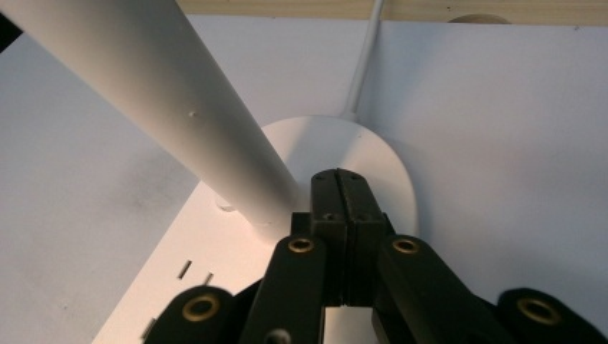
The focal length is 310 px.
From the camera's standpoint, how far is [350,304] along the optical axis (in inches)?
3.05

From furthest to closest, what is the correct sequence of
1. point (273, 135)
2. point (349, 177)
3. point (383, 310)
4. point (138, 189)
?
point (138, 189)
point (273, 135)
point (349, 177)
point (383, 310)

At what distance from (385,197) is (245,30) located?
19.5 cm

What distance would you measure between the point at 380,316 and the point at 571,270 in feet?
0.286

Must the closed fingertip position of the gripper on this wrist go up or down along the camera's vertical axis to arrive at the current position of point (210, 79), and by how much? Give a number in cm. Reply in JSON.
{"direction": "up", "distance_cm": 2.7}

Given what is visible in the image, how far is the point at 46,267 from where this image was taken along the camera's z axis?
0.192 metres

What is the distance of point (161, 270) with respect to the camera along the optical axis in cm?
12.7

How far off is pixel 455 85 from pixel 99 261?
0.221 meters

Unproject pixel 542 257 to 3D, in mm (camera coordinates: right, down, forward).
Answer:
(88, 31, 113)

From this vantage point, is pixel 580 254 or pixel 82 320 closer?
pixel 580 254

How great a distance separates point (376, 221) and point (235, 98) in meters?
0.044

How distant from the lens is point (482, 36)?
0.554 ft

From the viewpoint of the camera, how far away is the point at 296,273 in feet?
0.199

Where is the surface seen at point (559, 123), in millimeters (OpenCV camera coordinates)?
(112, -21, 134)

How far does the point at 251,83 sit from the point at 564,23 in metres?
0.177

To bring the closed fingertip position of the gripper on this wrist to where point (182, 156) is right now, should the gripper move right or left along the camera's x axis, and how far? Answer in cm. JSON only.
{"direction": "left", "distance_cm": 3.7}

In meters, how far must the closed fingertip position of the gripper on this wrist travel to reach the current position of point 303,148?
0.031

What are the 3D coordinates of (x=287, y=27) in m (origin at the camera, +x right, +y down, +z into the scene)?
(-0.011, -0.108, 0.231)

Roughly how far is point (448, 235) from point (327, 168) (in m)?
0.057

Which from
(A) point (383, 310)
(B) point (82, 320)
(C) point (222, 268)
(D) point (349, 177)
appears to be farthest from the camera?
(B) point (82, 320)

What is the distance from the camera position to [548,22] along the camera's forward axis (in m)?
0.160

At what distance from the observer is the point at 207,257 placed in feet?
0.404

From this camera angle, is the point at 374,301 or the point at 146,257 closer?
the point at 374,301

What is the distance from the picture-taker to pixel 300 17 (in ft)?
0.759

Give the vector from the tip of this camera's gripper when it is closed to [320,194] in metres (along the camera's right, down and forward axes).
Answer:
(-0.004, -0.002, -0.024)

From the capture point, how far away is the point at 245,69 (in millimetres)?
223
